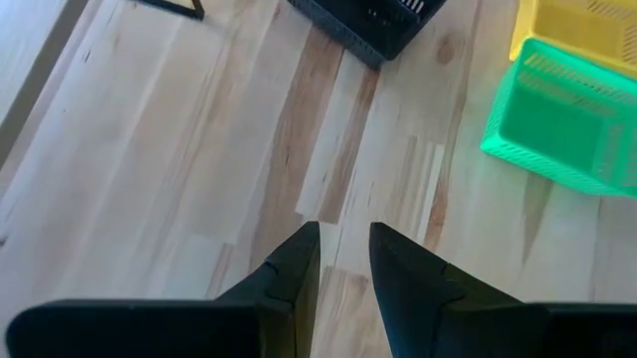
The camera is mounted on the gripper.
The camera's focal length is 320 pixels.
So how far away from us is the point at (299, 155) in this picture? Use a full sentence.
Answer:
From the viewpoint of this photo, the point at (299, 155) is 33.4 centimeters away.
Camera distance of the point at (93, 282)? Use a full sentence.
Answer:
In this image, the depth of the point at (93, 282) is roughly 29.7 centimeters.
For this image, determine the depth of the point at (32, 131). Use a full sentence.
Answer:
From the viewpoint of this photo, the point at (32, 131) is 31.9 centimeters away.
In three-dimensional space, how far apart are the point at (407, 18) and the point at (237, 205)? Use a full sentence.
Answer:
Measured point to point, the point at (407, 18) and the point at (237, 205) are 27.0 centimeters apart.
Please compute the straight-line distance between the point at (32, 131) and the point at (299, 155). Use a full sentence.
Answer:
The point at (299, 155) lies at a distance from the point at (32, 131) of about 26.8 centimeters.
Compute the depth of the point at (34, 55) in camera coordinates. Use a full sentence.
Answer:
From where the picture was taken, the point at (34, 55) is about 33.5 centimeters away.
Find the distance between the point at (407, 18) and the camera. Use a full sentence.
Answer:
In camera coordinates, the point at (407, 18) has a depth of 34.9 centimeters.
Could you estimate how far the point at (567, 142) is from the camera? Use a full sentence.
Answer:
The range from the camera to the point at (567, 142) is 35.1 centimeters.
